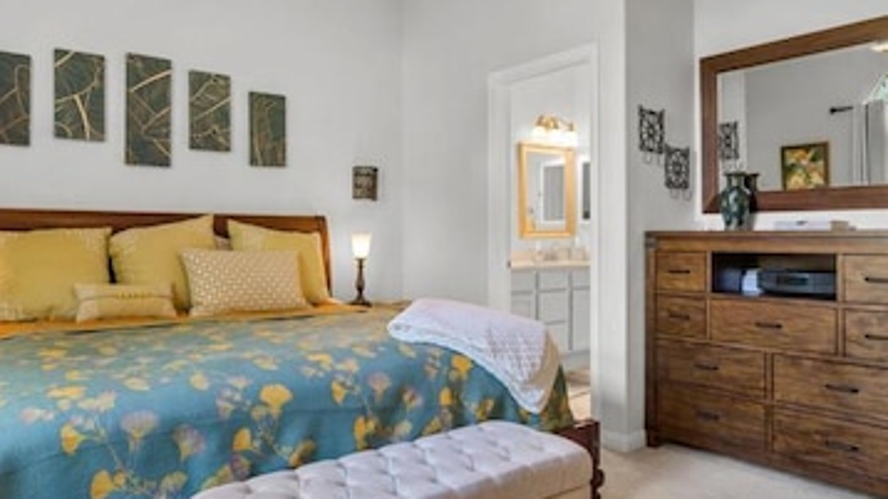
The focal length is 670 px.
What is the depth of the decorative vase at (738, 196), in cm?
367.8
